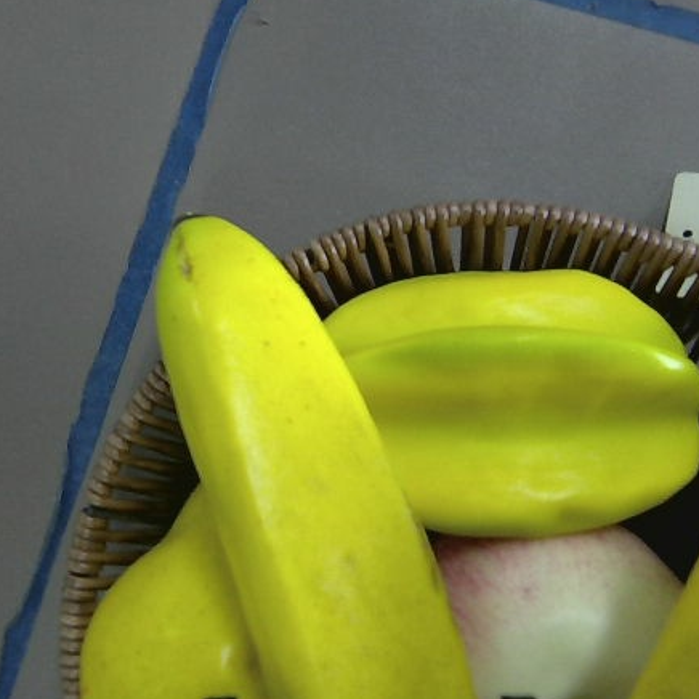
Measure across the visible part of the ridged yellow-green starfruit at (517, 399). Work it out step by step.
True size ≈ 6.5 cm
Edge pixels: (515, 273), (521, 536)
Size in pixels = sqrt((521 - 515)^2 + (536 - 273)^2) = 263 px
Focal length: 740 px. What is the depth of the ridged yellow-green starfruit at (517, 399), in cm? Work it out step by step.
Depth = focal length * true size / size in pixels = 740 * 6.5 / 263 = 18.3 cm
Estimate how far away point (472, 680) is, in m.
0.159
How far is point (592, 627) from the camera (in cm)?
15.8
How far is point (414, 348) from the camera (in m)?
0.170
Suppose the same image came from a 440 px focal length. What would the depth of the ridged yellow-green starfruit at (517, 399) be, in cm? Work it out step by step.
Depth = focal length * true size / size in pixels = 440 * 6.5 / 263 = 10.9 cm
